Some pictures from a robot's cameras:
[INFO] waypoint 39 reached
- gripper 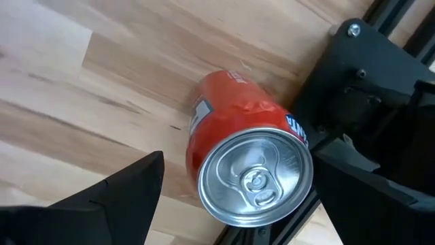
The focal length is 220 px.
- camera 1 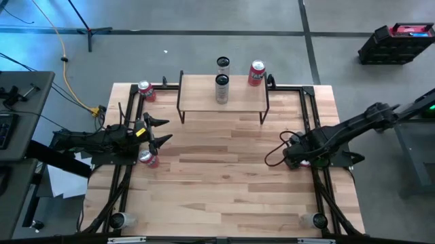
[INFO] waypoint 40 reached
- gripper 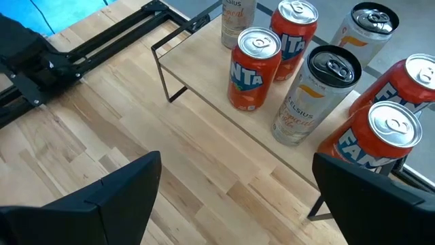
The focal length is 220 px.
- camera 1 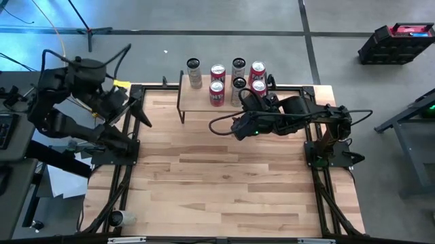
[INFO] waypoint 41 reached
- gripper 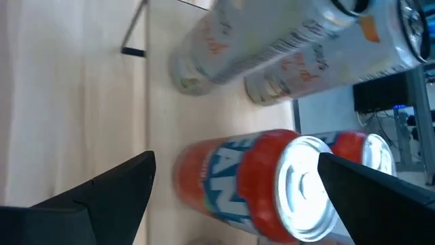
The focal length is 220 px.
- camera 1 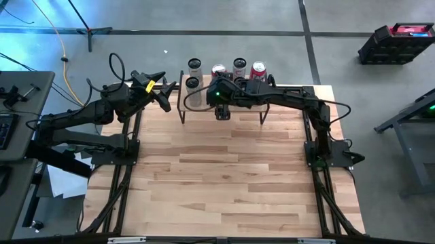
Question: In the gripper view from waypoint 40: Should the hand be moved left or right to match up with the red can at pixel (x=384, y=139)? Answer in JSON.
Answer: {"answer": "right"}

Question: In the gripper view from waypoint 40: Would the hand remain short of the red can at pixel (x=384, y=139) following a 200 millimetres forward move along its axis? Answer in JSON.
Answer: {"answer": false}

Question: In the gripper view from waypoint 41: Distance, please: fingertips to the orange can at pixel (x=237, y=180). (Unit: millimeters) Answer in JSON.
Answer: {"answer_mm": 14}

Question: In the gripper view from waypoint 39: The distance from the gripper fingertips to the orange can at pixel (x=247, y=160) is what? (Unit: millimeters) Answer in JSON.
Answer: {"answer_mm": 7}

